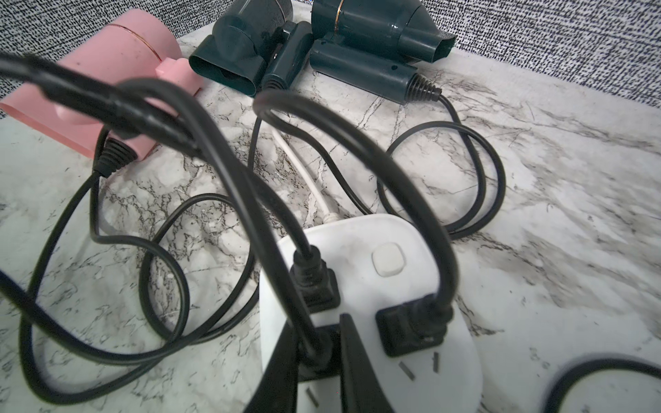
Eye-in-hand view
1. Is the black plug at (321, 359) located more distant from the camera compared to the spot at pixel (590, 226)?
no
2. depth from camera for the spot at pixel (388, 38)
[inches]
8.8
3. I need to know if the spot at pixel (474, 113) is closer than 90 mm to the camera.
no
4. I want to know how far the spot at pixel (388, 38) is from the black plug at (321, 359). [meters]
0.253
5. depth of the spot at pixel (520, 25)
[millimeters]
263
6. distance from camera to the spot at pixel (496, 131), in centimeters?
19.6
